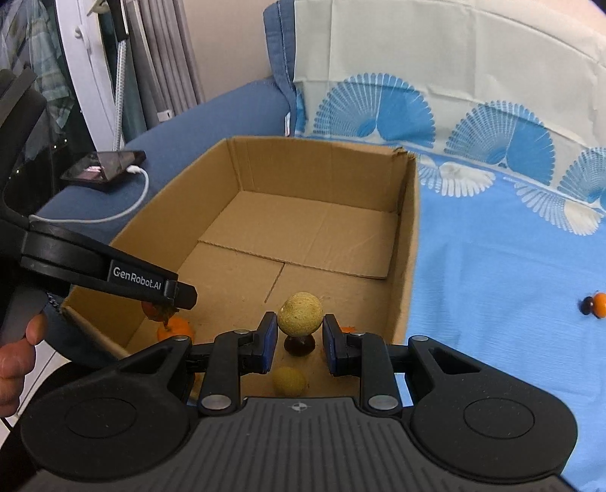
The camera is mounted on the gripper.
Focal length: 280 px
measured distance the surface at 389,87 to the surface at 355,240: 38.1 centimetres
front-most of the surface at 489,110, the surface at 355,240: the surface at 355,240
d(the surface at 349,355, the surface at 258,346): 3.3 centimetres
